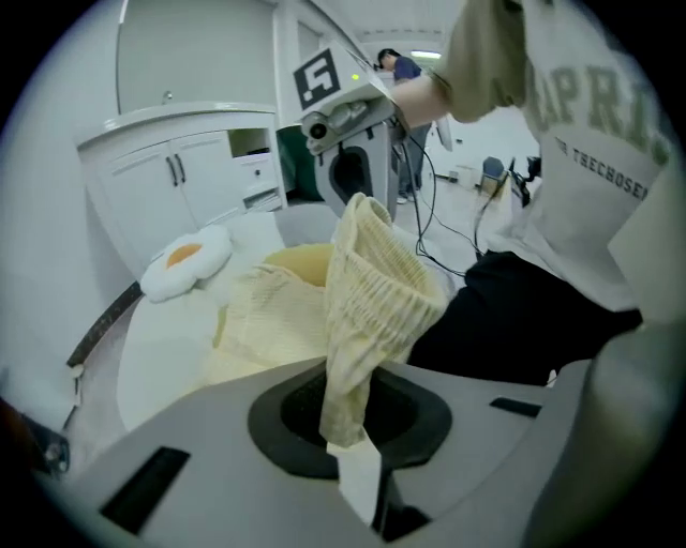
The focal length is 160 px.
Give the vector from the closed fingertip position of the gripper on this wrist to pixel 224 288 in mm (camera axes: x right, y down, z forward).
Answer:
(-311, -22, 255)

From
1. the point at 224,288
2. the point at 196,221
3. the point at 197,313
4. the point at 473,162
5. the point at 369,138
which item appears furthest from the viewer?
the point at 473,162

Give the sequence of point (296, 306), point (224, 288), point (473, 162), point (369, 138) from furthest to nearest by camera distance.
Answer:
point (473, 162) → point (224, 288) → point (296, 306) → point (369, 138)

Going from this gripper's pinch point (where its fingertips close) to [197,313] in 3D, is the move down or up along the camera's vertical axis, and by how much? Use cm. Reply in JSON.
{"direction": "down", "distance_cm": 3.2}

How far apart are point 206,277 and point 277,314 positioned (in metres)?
0.313

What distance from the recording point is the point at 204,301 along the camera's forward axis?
0.324 m

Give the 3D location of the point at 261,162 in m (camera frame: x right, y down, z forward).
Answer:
(-0.468, -0.663, 0.766)

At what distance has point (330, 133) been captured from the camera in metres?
0.136

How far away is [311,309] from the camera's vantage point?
0.790 ft

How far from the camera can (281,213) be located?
653mm

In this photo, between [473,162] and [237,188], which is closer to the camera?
[237,188]

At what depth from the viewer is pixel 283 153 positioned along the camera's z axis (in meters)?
1.163

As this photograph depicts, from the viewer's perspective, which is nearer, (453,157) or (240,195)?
(240,195)

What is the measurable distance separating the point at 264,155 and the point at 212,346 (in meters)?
1.014

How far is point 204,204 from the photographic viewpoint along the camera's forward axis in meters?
0.569

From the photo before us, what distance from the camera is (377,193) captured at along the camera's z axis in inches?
5.39

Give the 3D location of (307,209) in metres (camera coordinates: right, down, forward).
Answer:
(-0.154, -0.298, 0.678)

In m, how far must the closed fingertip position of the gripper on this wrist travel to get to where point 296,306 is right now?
0.154

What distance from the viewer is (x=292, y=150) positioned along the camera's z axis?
1124 mm

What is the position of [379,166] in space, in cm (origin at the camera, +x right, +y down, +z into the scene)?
(3.5, -10.1, 12.9)

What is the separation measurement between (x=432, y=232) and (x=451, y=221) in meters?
0.397

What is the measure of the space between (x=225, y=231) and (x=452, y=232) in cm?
134.0

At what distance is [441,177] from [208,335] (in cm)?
472.3

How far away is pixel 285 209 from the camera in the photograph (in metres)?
0.673

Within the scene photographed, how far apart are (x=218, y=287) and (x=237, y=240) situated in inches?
8.40

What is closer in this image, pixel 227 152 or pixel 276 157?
pixel 227 152

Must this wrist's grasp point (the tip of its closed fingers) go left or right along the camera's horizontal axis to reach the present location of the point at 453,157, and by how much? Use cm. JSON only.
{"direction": "right", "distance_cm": 255.6}
